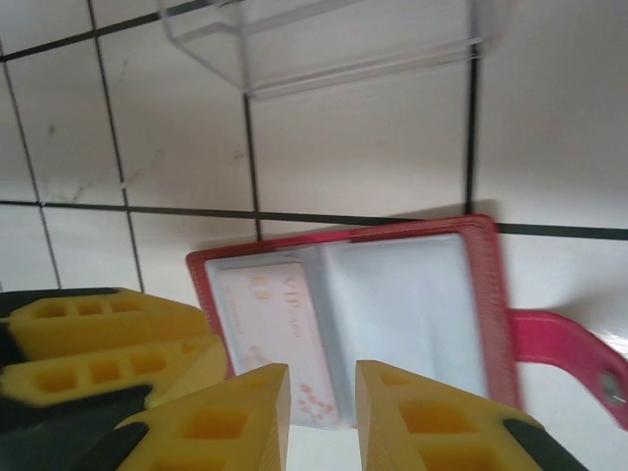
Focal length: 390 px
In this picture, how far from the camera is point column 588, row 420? I'd estimate 0.148 metres.
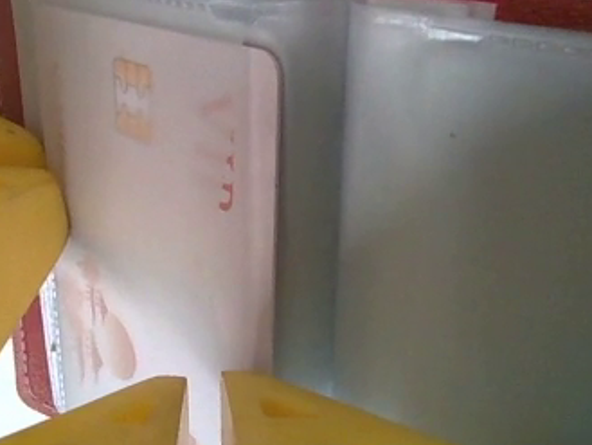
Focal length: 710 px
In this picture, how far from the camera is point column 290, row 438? I'd estimate 0.074 metres.
